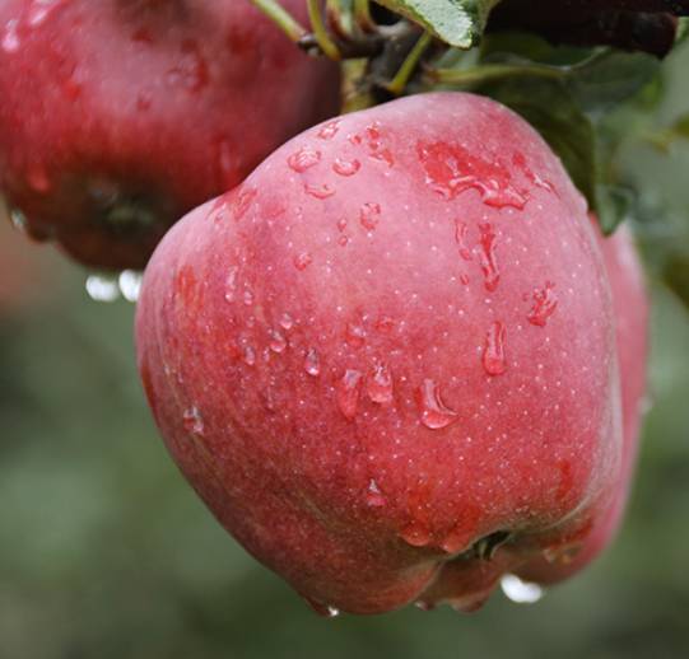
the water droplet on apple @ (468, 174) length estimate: 2 centimetres
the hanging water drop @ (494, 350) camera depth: 30 centimetres
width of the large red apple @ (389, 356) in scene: 8 centimetres
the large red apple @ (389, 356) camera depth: 29 centimetres
